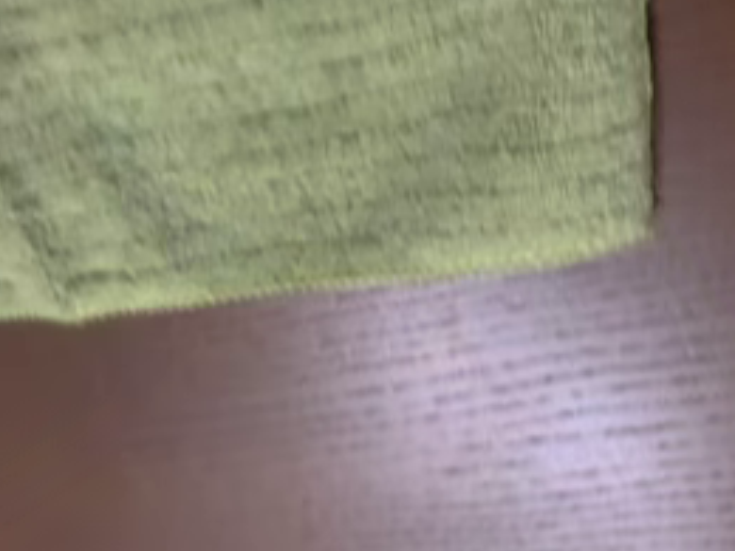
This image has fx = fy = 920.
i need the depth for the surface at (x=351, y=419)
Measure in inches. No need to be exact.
9in.
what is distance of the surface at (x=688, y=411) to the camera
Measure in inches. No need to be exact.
8in.
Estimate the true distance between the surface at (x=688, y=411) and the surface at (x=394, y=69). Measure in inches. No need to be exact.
4in.
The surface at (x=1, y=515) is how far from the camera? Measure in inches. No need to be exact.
11in.
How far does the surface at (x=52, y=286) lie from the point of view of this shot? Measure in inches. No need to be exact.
9in.
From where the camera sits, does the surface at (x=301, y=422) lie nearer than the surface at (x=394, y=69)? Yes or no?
No.
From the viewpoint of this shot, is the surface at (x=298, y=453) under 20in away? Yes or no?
Yes.
